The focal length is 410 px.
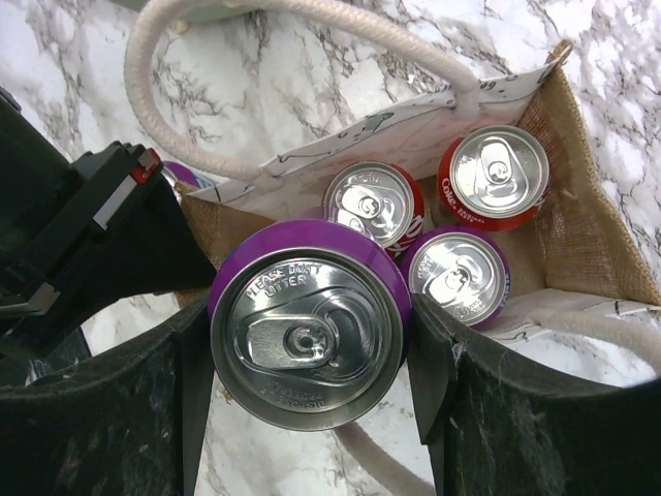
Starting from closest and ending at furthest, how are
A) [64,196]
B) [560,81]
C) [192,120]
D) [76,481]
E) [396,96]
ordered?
[76,481] < [64,196] < [560,81] < [396,96] < [192,120]

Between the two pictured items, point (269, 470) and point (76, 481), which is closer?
point (76, 481)

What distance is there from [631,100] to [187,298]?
370mm

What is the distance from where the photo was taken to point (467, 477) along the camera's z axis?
8.3cm

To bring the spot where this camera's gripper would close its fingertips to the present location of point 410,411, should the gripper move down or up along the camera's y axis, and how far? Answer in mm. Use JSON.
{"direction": "down", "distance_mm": 119}

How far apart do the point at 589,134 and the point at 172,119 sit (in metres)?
0.378

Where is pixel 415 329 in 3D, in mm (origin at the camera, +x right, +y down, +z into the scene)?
(25, 24, 124)

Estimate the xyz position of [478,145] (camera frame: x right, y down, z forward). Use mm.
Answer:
(84, -60, 234)

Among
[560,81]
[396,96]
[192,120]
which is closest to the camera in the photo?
[560,81]

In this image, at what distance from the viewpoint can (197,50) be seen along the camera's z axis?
40.3 cm

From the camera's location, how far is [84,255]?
0.161 m

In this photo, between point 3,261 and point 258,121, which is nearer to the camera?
point 3,261

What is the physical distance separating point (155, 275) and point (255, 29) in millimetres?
293

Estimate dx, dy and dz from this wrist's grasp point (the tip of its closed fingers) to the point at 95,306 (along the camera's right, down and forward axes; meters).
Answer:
(-0.094, 0.006, 0.023)

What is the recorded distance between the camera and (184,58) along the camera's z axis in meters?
0.405

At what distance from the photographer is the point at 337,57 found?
1.228 ft

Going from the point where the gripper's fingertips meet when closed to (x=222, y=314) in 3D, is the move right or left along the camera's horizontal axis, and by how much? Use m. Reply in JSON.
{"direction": "left", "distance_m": 0.025}

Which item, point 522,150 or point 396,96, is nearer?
point 522,150

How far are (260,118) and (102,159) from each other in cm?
23.3

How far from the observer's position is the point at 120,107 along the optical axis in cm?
41.6

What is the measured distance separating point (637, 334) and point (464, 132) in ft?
0.493

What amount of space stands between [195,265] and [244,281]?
0.432ft

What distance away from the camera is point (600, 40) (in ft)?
1.088

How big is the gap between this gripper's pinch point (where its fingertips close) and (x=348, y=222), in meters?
0.104

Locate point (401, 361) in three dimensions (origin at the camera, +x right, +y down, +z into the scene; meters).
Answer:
(0.021, 0.033, 0.122)

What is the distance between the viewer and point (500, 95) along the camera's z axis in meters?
0.221

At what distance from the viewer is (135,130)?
1.348ft
